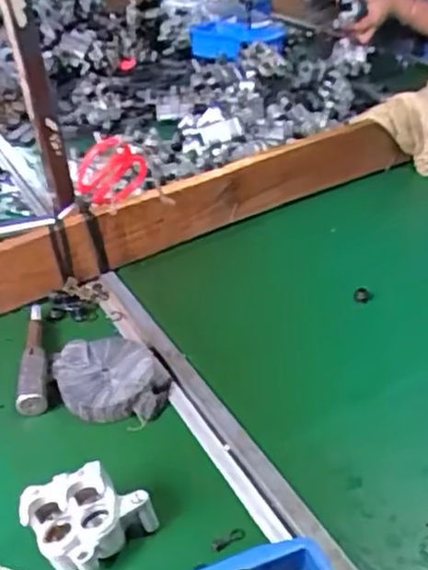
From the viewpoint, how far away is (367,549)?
54.7 cm

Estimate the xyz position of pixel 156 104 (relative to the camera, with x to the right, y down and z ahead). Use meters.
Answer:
(-0.113, -0.354, 1.327)

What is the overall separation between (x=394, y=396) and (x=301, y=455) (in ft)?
0.408

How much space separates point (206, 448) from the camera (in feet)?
2.181

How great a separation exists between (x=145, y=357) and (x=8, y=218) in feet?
1.532

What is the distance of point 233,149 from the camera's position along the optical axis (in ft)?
3.602

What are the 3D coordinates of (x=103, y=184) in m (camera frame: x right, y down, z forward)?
(-0.141, -0.128, 0.860)

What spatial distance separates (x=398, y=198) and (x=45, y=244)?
553mm

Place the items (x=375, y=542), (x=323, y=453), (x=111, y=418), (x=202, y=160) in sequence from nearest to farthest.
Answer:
(x=375, y=542) → (x=323, y=453) → (x=111, y=418) → (x=202, y=160)

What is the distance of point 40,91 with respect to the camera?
0.843m

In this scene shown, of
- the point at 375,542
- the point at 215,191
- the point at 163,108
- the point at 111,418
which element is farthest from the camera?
the point at 163,108

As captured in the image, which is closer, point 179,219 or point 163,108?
point 179,219

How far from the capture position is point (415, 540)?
55.2 cm

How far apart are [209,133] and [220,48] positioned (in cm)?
58.7

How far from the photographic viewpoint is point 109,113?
1.332m

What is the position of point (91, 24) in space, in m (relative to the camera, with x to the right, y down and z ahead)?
(-0.308, -0.656, 1.720)

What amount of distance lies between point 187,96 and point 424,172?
0.574 meters

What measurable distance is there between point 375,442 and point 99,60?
125.1 cm

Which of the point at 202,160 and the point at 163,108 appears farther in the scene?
the point at 163,108

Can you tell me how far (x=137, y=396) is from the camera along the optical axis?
2.292 ft

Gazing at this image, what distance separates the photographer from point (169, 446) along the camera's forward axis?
68.7 centimetres

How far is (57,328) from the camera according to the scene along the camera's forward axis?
0.825 metres
